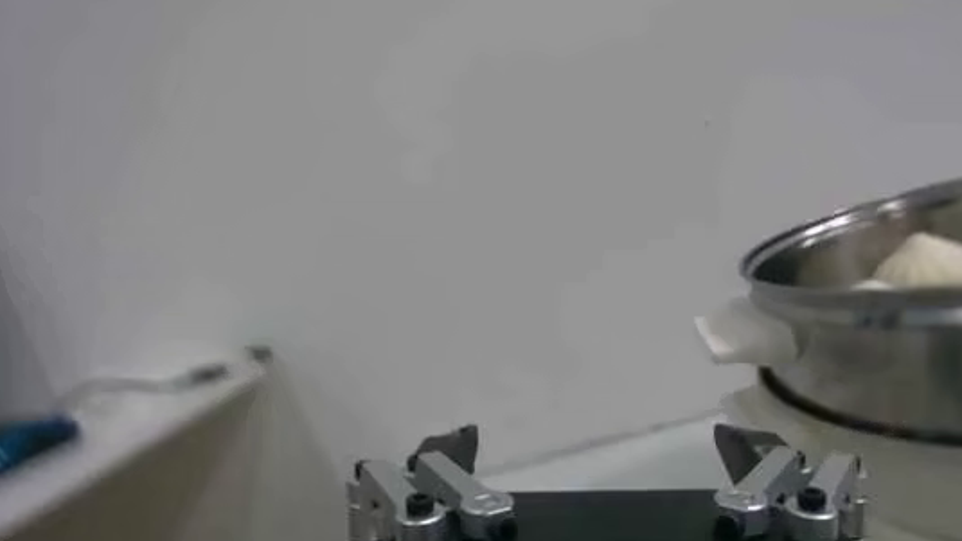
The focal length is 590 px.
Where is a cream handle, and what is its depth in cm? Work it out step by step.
Pixel: (747, 338)
Edges: (711, 356), (779, 320)
Span in pixels = √((779 − 711)² + (356 − 320)²) = 77 px
True span ≈ 4.2 cm
Distance from the camera = focal length × true span / span in pixels = 590 × 4.2 / 77 = 32.2 cm
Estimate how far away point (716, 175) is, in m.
0.64
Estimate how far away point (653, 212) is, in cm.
64.7
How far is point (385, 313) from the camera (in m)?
0.67
